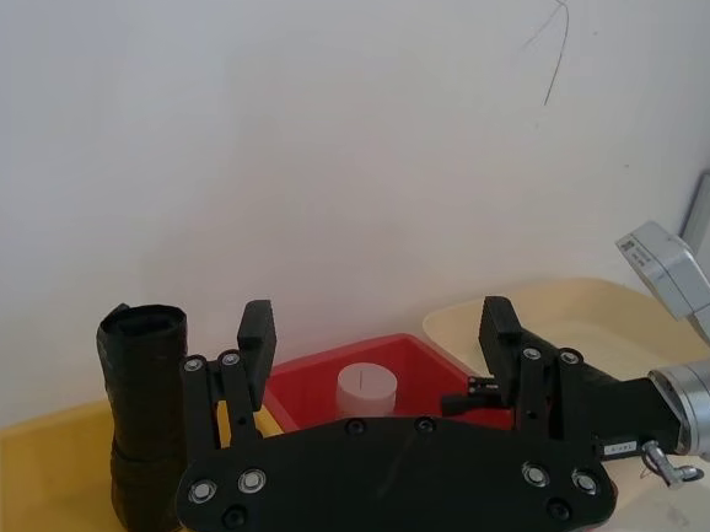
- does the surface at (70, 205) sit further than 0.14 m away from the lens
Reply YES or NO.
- YES.
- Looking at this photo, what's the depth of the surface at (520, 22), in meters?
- 0.479 m.
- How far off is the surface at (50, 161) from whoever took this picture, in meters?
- 0.323 m.
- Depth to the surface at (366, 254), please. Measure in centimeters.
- 50.9 cm.
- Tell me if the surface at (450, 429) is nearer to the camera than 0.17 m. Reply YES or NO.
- YES.
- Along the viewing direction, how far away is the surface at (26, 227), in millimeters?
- 327 mm.
